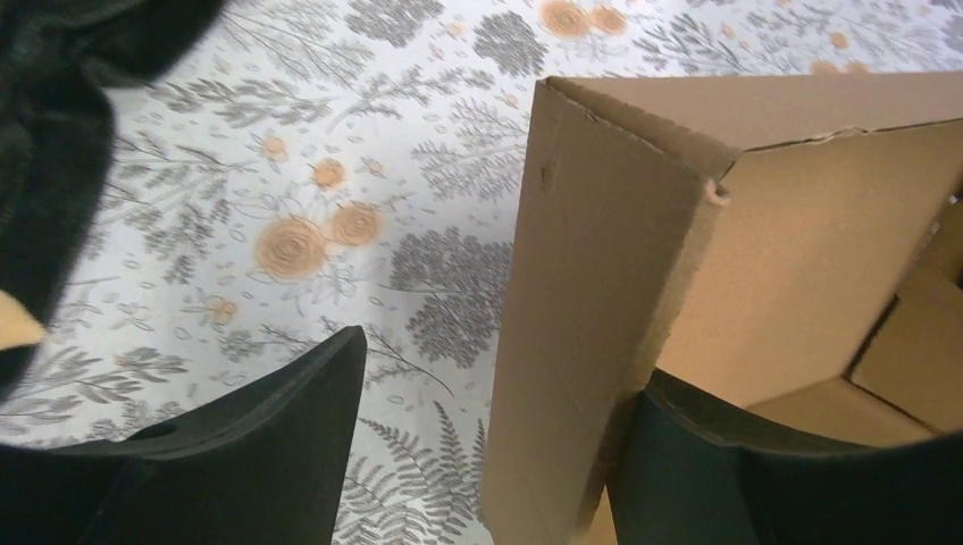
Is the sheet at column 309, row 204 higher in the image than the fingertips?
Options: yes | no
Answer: yes
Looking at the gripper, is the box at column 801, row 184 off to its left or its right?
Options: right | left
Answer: right
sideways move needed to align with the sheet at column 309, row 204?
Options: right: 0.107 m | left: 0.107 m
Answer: left: 0.107 m
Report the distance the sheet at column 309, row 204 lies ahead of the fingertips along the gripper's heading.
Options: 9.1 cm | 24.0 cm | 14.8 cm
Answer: 14.8 cm
